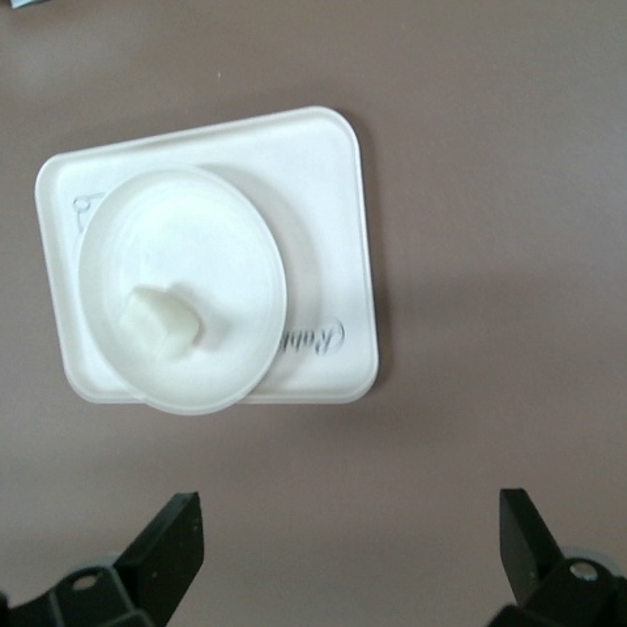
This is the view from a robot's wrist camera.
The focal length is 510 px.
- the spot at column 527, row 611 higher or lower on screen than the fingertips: lower
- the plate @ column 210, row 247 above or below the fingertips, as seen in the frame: above
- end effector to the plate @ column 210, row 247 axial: 11 inches
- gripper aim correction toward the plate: left: 5 inches / up: 3 inches
